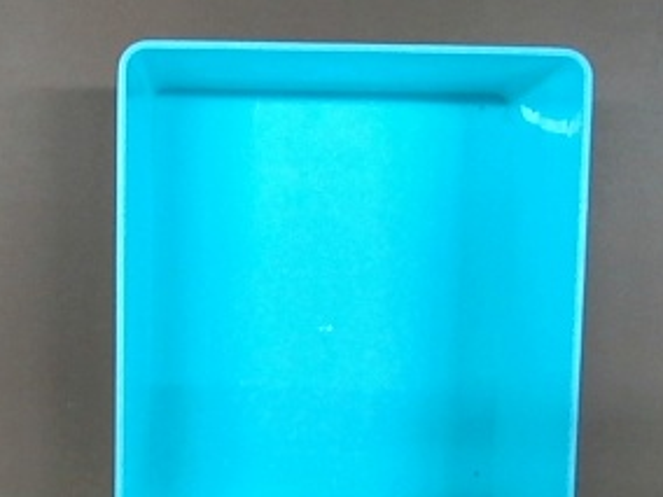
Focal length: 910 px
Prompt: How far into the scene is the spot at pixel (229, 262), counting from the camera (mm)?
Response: 556 millimetres

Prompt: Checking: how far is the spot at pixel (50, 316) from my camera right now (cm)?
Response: 54.5 centimetres

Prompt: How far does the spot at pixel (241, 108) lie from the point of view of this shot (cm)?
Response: 55.2 centimetres

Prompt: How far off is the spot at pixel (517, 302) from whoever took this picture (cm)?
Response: 54.2 centimetres

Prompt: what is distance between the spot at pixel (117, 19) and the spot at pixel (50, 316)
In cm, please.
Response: 18.7 centimetres

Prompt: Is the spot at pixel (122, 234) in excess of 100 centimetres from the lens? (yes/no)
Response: No

